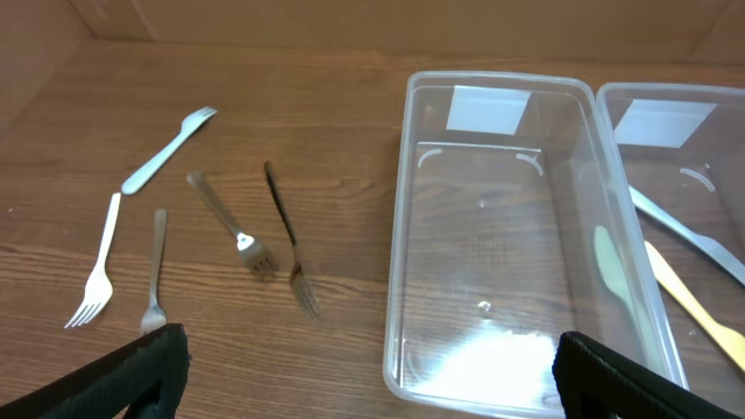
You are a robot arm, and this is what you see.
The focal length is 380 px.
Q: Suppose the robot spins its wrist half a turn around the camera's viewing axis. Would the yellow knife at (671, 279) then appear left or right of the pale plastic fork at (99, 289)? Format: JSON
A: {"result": "left"}
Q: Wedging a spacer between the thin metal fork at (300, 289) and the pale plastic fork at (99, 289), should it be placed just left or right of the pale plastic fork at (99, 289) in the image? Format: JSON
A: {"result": "right"}
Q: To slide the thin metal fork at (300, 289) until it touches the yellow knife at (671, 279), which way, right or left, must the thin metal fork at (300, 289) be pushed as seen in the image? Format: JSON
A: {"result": "right"}
